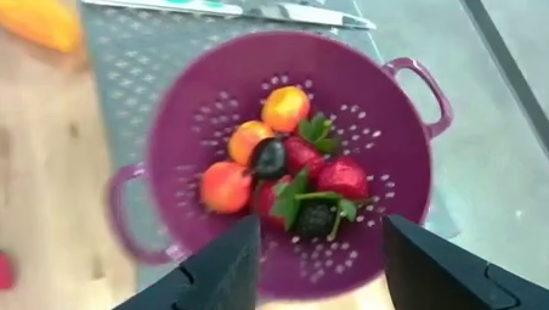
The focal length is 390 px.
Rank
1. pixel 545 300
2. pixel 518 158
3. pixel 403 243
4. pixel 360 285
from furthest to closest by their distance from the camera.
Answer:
1. pixel 518 158
2. pixel 360 285
3. pixel 403 243
4. pixel 545 300

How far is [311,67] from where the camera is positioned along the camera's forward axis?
250mm

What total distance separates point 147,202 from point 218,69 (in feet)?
0.322

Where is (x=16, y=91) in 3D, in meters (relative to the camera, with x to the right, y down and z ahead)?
(-0.269, -0.066, 0.425)

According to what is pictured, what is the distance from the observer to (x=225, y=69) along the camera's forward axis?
0.238 meters

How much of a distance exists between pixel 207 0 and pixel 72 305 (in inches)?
11.35

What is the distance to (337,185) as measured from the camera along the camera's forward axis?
0.762 ft

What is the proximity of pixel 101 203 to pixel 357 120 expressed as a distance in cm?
26.9

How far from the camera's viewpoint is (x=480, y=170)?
54.97 inches

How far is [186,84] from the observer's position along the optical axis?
0.223 meters

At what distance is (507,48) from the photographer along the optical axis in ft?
5.308

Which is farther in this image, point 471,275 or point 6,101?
point 6,101

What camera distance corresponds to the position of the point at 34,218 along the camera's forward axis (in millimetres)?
380

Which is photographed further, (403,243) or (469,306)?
(403,243)

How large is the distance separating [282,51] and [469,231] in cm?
129.3

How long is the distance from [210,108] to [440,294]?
0.197 m

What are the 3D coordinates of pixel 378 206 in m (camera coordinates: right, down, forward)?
(0.062, 0.030, 0.233)

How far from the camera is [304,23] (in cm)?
32.5

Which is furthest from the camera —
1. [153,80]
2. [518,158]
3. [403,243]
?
[518,158]

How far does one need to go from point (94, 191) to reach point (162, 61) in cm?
17.0

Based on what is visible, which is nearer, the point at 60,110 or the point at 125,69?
the point at 125,69

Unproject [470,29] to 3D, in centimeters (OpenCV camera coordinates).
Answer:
(82.1, -52.3, 163.5)

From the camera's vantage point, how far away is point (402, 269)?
0.089 m
